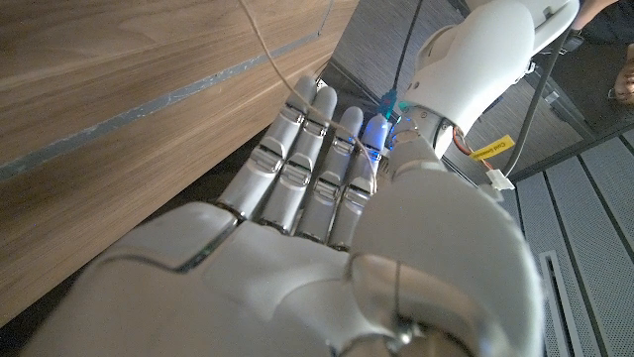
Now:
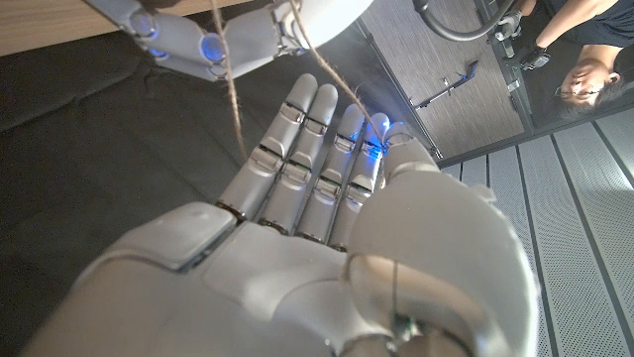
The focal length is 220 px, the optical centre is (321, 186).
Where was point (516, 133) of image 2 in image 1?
[573, 142]
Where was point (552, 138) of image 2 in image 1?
[621, 138]
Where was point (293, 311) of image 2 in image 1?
moved
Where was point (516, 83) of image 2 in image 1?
[554, 94]
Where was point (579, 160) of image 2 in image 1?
out of view
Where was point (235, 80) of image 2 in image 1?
hidden
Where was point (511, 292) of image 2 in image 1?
on the gripper
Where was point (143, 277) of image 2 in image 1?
on the gripper
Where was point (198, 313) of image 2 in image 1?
on the gripper
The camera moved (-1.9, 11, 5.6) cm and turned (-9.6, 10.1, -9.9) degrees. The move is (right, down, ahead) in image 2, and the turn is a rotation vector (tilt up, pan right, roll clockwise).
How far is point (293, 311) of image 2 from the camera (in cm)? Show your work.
Same point in image 1: it moved, so can't triangulate
Estimated depth ≈ 5.5 cm
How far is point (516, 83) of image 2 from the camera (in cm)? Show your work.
Same point in image 1: (554, 94)
Lens distortion: small, but non-square pixels can throw off triangulation
Estimated depth ≈ 159.4 cm
